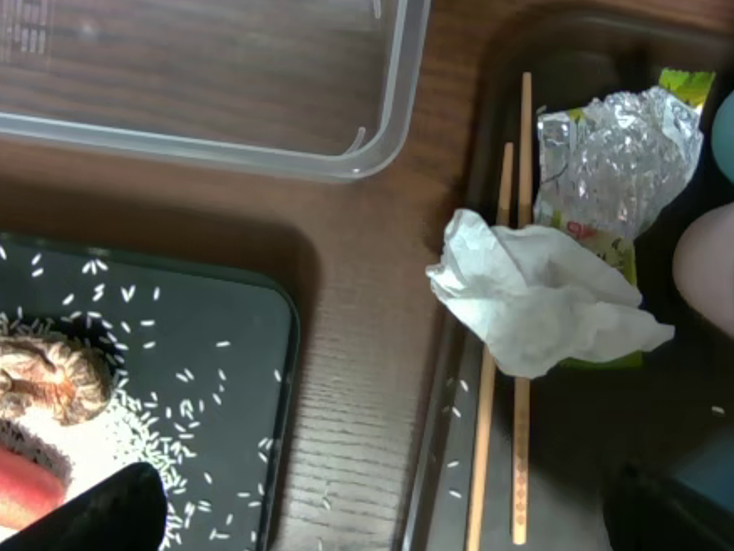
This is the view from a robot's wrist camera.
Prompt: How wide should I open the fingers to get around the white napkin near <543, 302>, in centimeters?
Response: approximately 6.3 centimeters

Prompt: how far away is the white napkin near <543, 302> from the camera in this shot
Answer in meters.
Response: approximately 0.245 meters

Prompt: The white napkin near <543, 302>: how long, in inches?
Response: approximately 3.9 inches

